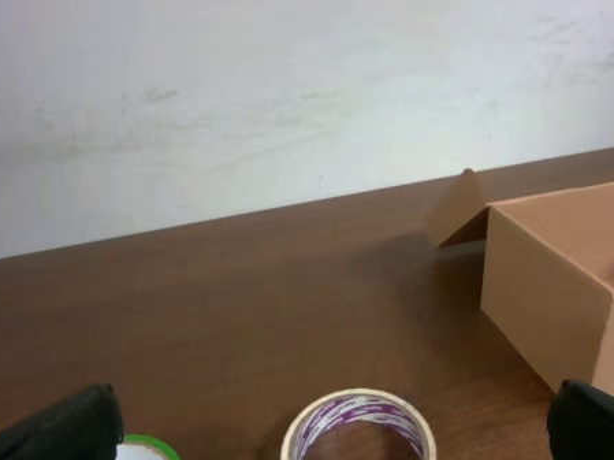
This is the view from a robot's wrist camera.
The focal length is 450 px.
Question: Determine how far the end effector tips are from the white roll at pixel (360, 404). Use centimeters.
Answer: Around 21.3 cm to the white roll at pixel (360, 404).

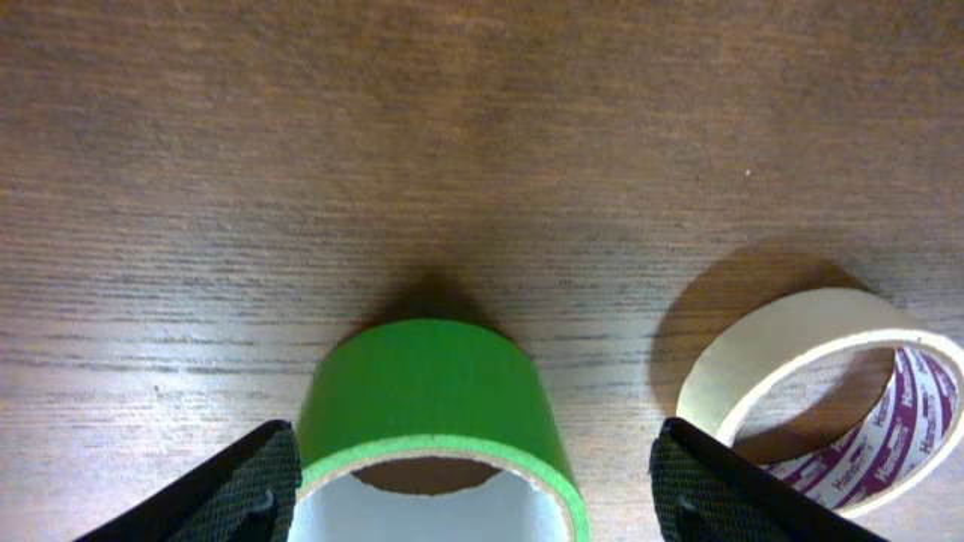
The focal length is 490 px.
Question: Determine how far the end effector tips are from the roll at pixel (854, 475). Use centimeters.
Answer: Around 17.5 cm to the roll at pixel (854, 475).

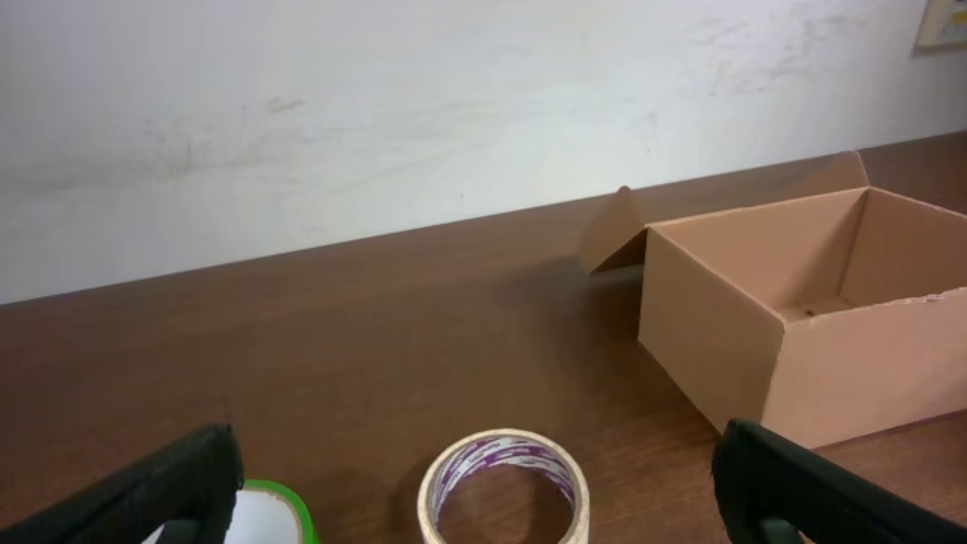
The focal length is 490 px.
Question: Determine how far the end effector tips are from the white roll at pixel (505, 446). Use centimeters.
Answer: Around 21.3 cm to the white roll at pixel (505, 446).

